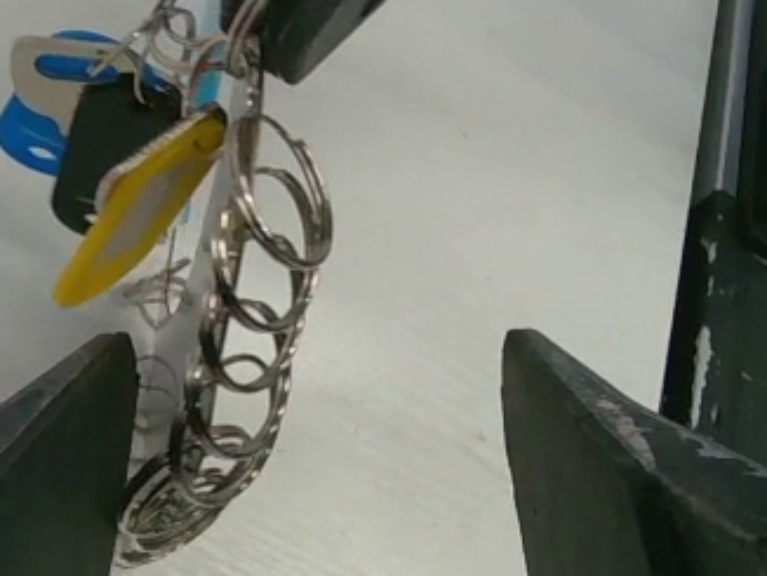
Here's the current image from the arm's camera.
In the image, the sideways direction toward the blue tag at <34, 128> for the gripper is left.
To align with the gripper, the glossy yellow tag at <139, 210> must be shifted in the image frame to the right.
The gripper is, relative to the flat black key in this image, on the right.
